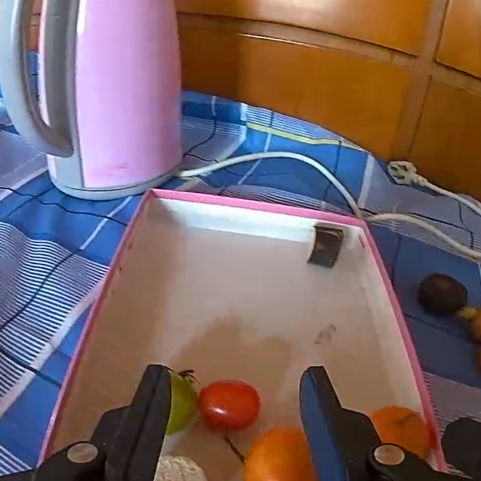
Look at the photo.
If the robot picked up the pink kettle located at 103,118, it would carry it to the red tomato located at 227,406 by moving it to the right in the frame.
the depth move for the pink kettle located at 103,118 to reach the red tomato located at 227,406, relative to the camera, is closer
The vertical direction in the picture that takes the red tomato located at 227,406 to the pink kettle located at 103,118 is up.
